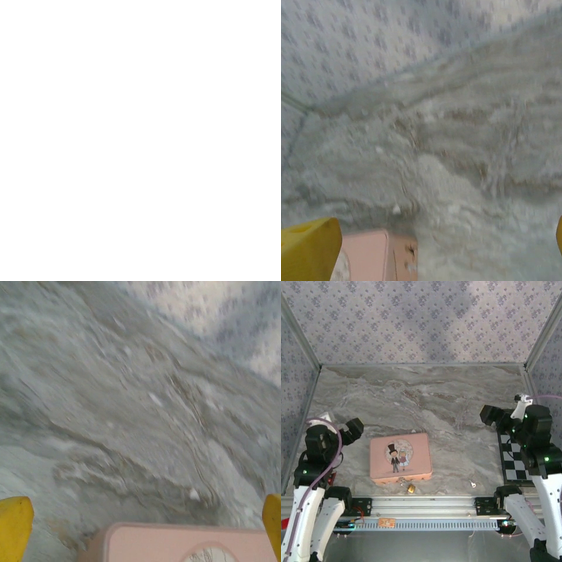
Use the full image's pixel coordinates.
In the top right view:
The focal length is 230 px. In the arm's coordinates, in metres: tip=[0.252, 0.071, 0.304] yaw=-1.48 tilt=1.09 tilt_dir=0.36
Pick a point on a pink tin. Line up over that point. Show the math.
Pink tin: pixel (378, 255)
Spot straight below the gripper: (549, 268)
Offset right in the image ≈ -0.227 m
Offset up in the image ≈ 0.025 m
Image right, in the arm's axes = (cos(yaw), sin(yaw)) = (cos(-1.48), sin(-1.48)) = (0.091, -0.996)
Image up, in the arm's axes = (-sin(yaw), cos(yaw)) = (0.996, 0.091)
Move = offset right × image right + offset up × image up = -0.227 × (0.091, -0.996) + 0.025 × (0.996, 0.091) = (0.004, 0.228) m
Goal = tip + move = (0.252, 0.071) + (0.004, 0.228) = (0.256, 0.299) m
Length of the move = √(0.004² + 0.228²) = 0.228 m
Lined up already (within 0.02 m)? 0.228 ≥ 0.02, so no
